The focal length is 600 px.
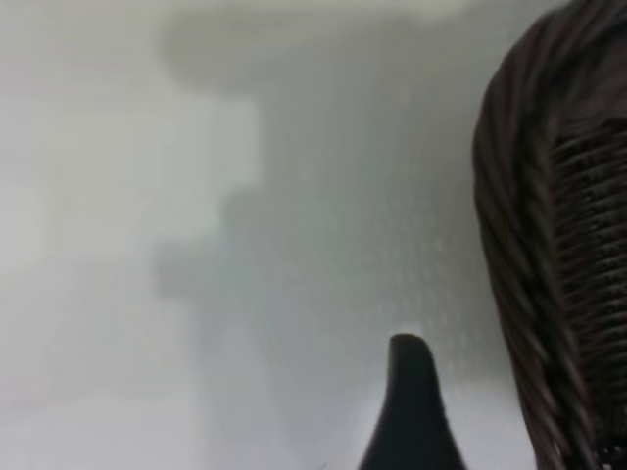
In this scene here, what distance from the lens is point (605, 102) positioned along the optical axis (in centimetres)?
21.2

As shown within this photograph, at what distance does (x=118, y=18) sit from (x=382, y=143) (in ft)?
0.35

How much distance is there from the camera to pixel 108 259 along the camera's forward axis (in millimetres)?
240

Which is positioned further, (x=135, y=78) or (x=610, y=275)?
(x=610, y=275)

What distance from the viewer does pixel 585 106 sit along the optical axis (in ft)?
0.69

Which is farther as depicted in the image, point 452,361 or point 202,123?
point 452,361

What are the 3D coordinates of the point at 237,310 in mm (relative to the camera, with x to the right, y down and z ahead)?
(-34, 29, 248)

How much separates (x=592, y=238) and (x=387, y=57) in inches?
4.28

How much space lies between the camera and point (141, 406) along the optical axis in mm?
255

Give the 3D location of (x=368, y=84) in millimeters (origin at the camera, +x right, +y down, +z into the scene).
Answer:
(19, -61, 232)

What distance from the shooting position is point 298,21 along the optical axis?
0.23 metres

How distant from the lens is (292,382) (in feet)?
0.84

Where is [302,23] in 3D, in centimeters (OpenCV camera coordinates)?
(-0.7, -8.1, 22.5)

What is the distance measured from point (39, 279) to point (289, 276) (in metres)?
0.10

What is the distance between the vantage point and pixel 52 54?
0.22m

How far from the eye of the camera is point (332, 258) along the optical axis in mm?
246

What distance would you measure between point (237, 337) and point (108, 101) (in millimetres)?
106

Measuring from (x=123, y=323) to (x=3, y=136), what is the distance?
8.5 centimetres

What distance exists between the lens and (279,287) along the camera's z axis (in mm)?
248

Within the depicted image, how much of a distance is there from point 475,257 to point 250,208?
0.10m
